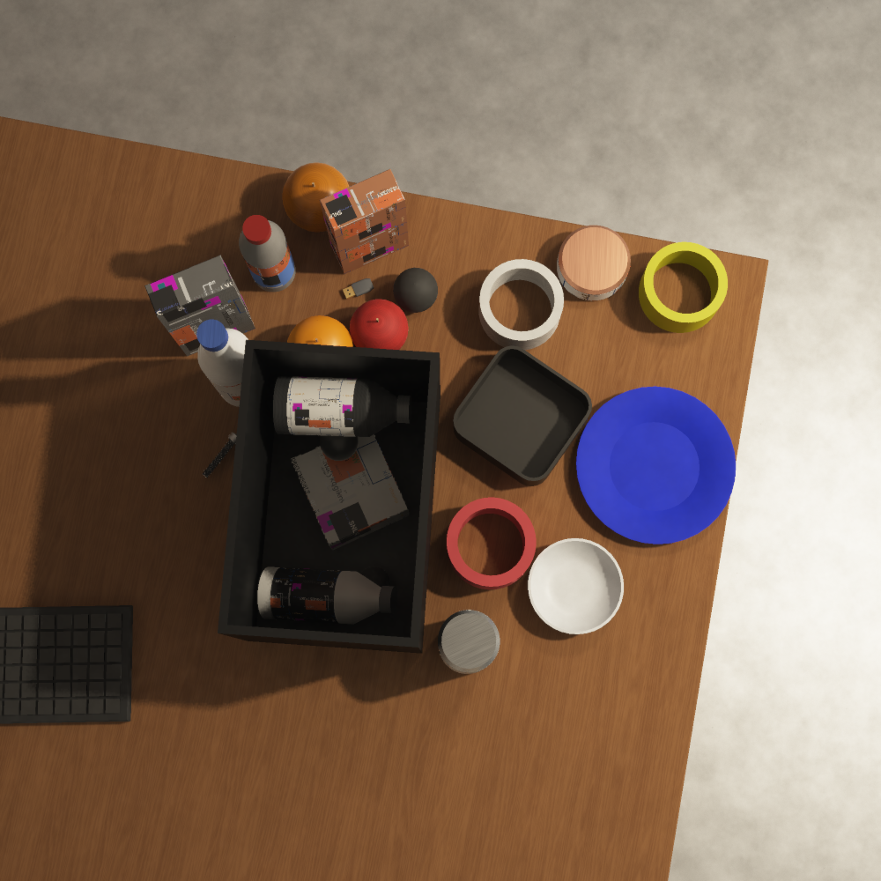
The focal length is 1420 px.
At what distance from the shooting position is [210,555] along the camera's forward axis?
164.5cm

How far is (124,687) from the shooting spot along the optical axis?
160.5cm

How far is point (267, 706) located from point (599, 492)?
17.77 inches

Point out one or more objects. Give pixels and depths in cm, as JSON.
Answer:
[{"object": "can", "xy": [468, 641], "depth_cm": 150.5}, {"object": "box", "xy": [198, 302], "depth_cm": 151.9}]

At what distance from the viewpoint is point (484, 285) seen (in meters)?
1.650

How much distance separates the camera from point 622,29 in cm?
252.6

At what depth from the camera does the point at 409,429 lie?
166.7 cm

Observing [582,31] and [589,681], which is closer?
[589,681]

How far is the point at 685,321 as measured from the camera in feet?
5.387

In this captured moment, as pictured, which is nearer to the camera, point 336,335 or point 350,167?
point 336,335

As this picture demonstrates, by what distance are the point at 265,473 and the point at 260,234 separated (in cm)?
27.0

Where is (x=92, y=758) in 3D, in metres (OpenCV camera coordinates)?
(-0.392, 0.359, 1.605)

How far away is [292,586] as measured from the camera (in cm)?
156.7

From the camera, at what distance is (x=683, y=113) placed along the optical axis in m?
2.499

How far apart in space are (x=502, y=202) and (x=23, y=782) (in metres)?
1.315

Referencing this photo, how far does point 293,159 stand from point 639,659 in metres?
1.235

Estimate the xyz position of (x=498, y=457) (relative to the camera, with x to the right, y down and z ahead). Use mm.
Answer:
(66, 20, 1621)
